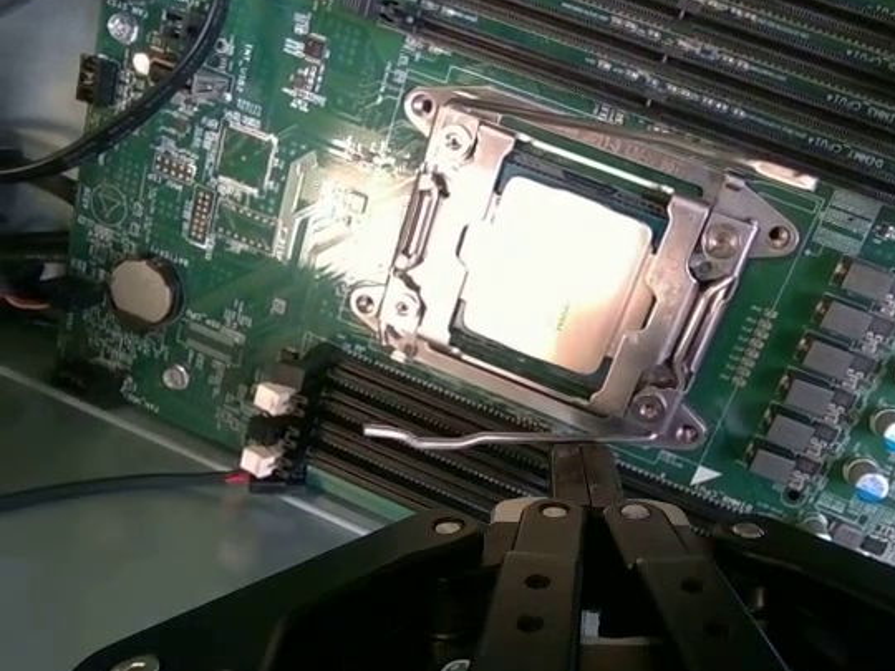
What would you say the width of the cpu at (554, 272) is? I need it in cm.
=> ~4 cm
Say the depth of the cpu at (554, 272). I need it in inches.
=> ~6 in
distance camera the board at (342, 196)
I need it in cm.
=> ~18 cm
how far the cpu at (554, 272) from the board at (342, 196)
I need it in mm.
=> ~62 mm
